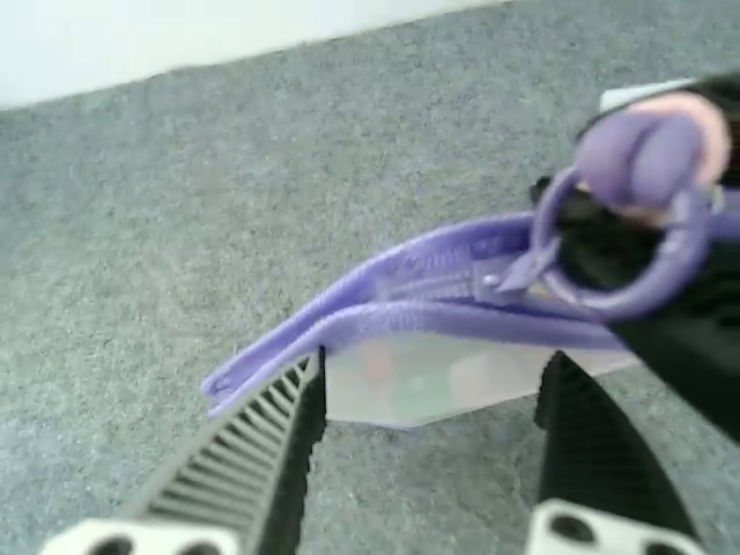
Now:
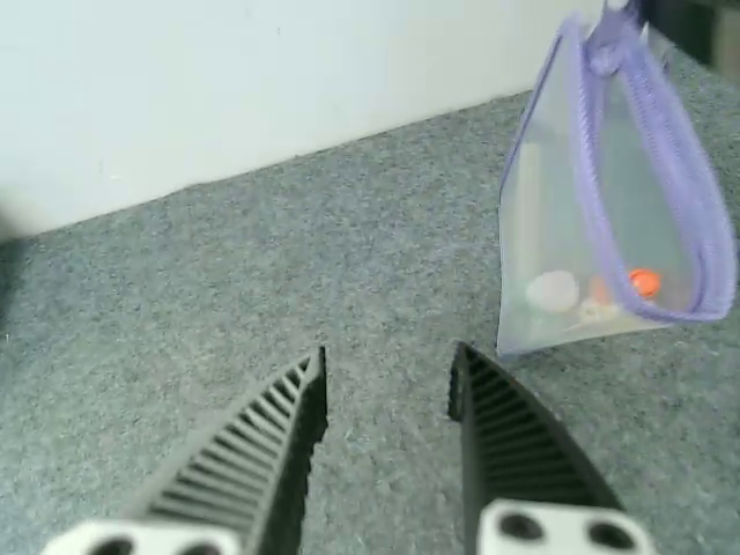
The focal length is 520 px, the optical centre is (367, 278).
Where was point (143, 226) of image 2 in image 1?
[120, 113]
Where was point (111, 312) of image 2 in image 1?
[81, 214]
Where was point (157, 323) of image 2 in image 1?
[134, 232]
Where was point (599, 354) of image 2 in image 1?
hidden
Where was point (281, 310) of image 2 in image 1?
[277, 229]
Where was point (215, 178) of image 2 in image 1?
[206, 62]
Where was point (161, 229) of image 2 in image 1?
[140, 119]
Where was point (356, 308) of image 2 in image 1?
[363, 235]
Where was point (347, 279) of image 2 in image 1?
[355, 199]
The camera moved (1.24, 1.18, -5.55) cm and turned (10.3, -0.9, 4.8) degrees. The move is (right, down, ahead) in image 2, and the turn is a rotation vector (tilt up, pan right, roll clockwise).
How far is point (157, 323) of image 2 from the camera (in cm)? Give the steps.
Match in image 1: (134, 232)
Lens distortion: small
With the camera's turn undone = (134, 232) rotated by (-10.3, 0.9, -4.8) degrees = (144, 345)
Disparity in y = 345 − 323 = 22 px
Pixels from centre = 345 − 278 = 67 px
Depth = (focal length × move down − pixels from centre × move ahead) / disparity = (520 × 1.18 − 67 × (-5.55)) / 22 = (613.6 − (-371.85)) / 22 = 985.45 / 22 = 44.8 cm
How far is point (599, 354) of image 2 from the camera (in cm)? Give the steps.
Match in image 1: hidden, so can't triangulate
Depth ≈ 37.3 cm
